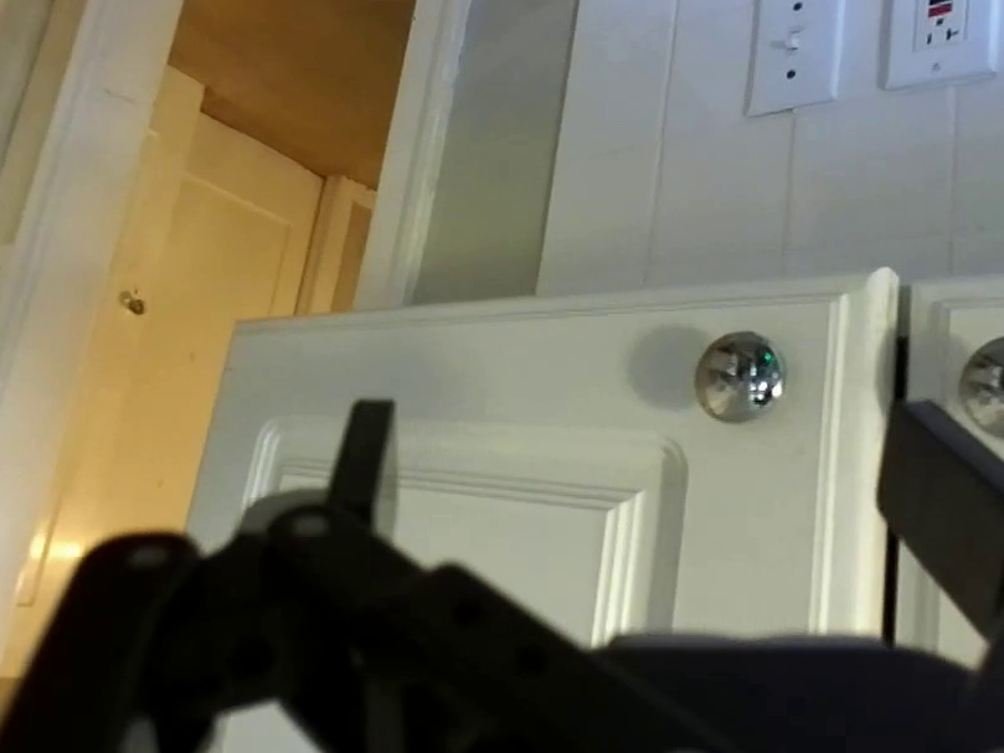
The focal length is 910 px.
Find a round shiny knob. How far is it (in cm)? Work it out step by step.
Location: (741, 375)
Edges: (700, 405), (773, 350)
Apparent size = √((773 − 700)² + (405 − 350)²) = 91 px
Real size ≈ 2.9 cm
Distance from the camera = focal length × real size ÷ apparent size = 910 × 2.9 ÷ 91 = 29.0 cm
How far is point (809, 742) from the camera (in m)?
0.083
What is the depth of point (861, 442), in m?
0.273
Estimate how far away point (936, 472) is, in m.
0.143
